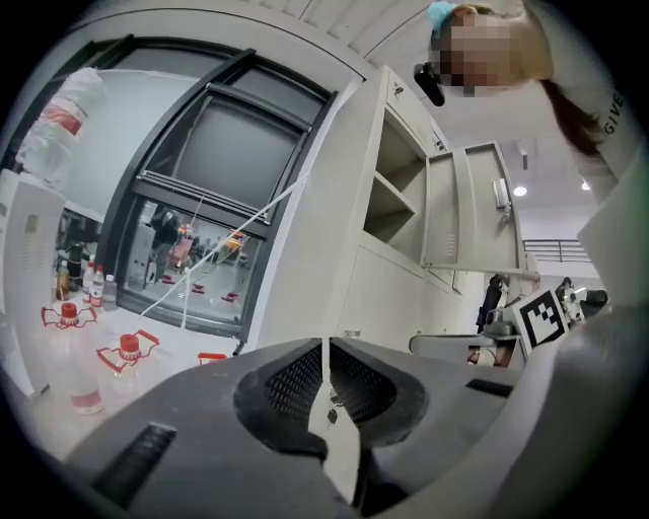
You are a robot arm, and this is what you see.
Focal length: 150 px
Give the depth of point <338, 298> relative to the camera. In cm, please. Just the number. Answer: 24.0
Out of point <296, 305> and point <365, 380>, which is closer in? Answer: point <365, 380>
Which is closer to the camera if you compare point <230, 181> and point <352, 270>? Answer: point <352, 270>
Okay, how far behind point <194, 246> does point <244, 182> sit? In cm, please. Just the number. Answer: 16.6
